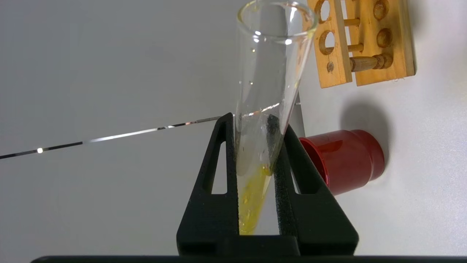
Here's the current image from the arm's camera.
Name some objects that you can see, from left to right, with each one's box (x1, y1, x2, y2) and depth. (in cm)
red cup: [300, 130, 385, 195], 27.0 cm
wooden test tube rack: [308, 0, 415, 88], 25.7 cm

